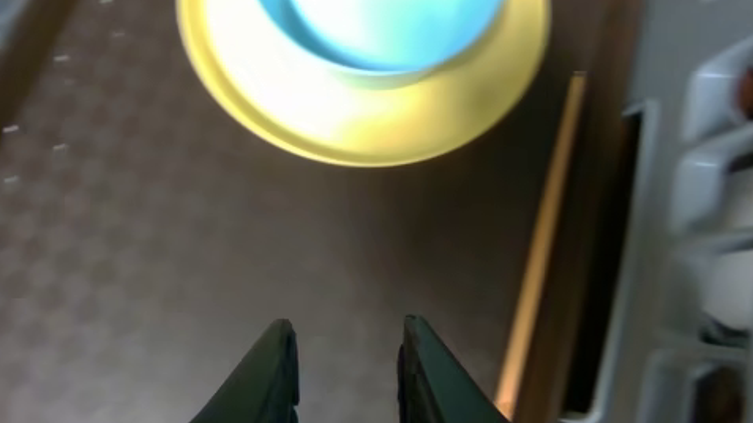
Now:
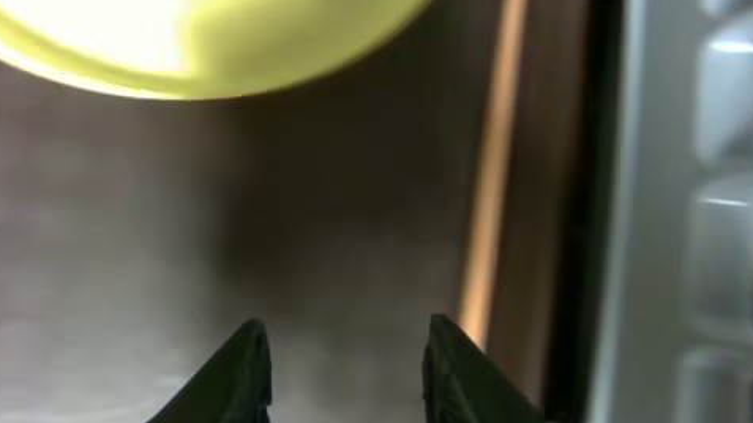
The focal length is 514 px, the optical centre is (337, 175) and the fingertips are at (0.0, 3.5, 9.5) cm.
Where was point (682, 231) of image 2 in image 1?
[659, 278]
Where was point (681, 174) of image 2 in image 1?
[661, 241]
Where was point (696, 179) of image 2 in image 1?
[669, 245]
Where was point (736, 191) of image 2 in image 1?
[693, 253]
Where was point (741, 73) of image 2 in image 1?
[702, 179]
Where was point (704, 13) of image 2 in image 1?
[683, 140]
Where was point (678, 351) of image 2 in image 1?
[648, 354]
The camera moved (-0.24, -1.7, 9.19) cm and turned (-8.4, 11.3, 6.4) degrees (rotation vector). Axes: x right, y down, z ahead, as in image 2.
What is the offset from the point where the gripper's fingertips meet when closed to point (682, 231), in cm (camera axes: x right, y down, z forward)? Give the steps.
Match in image 1: (659, 278)
Lens distortion: small
With the camera's turn undone = (659, 278) rotated by (8.4, -11.3, -6.4) degrees = (533, 168)
Disparity in x = 533 - 682 = -149 px
Pixels from centre = 533 - 337 = 196 px
Depth = (focal length * move right - pixels from centre * move ahead) / disparity = (514 * (-0.24) - 196 * 9.19) / (-149) = (-123.36 - 1801.24) / (-149) = -1924.6 / (-149) = 12.9 cm
Right of the camera = (x - centre x) * depth / focal length = (682 - 337) * 12.9 / 514 = 8.7 cm
Down from the camera = (y - centre y) * depth / focal length = (231 - 175) * 12.9 / 514 = 1.4 cm
From the fingertips = (right, down, depth) - fingertips = (8.7, 1.4, 12.9) - (0.0, 3.5, 9.5) = (8.7, -2.1, 3.4) cm
Is that point where the fingertips would close? no
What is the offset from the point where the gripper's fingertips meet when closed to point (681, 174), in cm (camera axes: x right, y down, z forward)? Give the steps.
Match in image 1: (661, 241)
Lens distortion: small
With the camera's turn undone = (661, 241) rotated by (8.4, -11.3, -6.4) degrees = (534, 135)
Disparity in x = 534 - 681 = -147 px
Pixels from centre = 534 - 337 = 197 px
Depth = (focal length * move right - pixels from centre * move ahead) / disparity = (514 * (-0.24) - 197 * 9.19) / (-147) = (-123.36 - 1810.43) / (-147) = -1933.79 / (-147) = 13.2 cm
Right of the camera = (x - centre x) * depth / focal length = (681 - 337) * 13.2 / 514 = 8.8 cm
Down from the camera = (y - centre y) * depth / focal length = (174 - 175) * 13.2 / 514 = 0.0 cm
From the fingertips = (right, down, depth) - fingertips = (8.8, 0.0, 13.2) - (0.0, 3.5, 9.5) = (8.8, -3.5, 3.7) cm
Is that point where the fingertips would close? no
